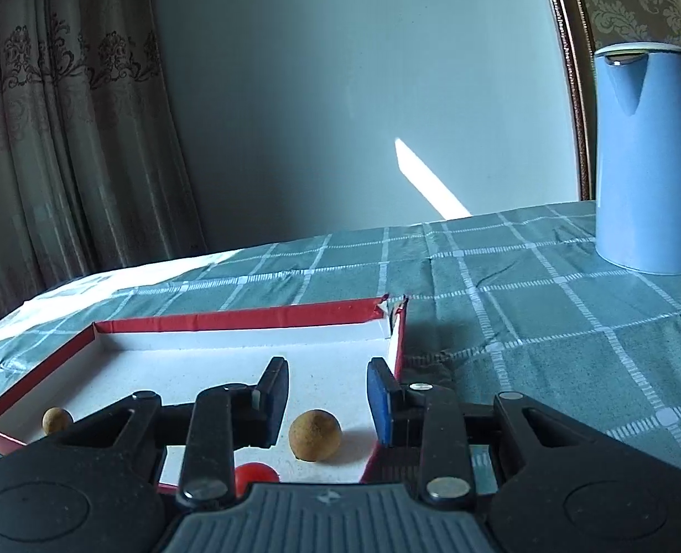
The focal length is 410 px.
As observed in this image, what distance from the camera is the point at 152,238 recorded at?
125.2 cm

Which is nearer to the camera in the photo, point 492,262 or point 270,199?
point 492,262

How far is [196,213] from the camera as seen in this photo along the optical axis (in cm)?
138.8

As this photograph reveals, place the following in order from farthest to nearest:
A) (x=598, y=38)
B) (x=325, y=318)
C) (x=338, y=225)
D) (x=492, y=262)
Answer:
(x=338, y=225)
(x=598, y=38)
(x=492, y=262)
(x=325, y=318)

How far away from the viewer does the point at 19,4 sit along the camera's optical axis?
0.653 m

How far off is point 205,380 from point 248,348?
5.2 cm

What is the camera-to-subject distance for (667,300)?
27.9cm

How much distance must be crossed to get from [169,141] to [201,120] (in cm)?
14.4

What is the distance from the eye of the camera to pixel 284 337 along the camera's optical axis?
1.128ft

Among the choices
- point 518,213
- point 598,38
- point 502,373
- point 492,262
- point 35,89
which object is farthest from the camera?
point 35,89

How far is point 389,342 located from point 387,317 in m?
0.019

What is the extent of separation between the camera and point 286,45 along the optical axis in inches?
42.17

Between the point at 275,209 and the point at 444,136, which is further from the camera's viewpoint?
the point at 275,209

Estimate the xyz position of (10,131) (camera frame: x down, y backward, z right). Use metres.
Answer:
(-0.362, -0.749, -0.828)

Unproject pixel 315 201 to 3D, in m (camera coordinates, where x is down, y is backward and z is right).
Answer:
(-0.225, -1.222, -0.075)

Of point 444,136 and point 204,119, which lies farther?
point 204,119

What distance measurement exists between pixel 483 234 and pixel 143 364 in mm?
436

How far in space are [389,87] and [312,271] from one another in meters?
0.724

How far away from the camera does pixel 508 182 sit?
985mm

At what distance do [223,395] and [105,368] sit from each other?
340mm

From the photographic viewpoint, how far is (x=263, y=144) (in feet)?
3.981

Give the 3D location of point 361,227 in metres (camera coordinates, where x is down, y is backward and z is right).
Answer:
(-0.142, -1.198, 0.061)

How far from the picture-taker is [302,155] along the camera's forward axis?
3.873 feet
